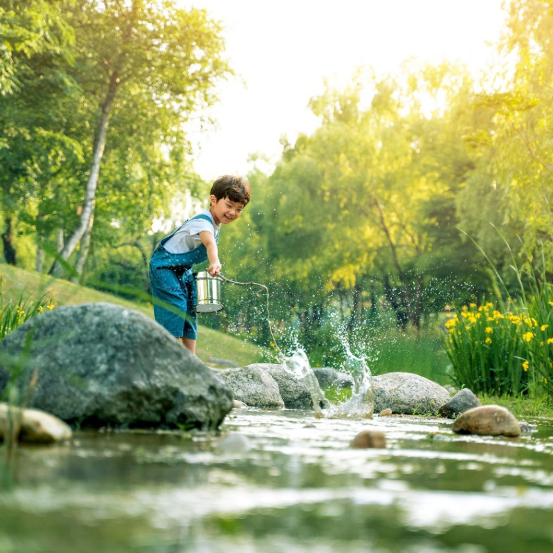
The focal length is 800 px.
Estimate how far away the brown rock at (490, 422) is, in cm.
450.8
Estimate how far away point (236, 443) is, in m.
3.185
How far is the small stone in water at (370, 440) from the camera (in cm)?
350.6
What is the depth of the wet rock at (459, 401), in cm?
704.3
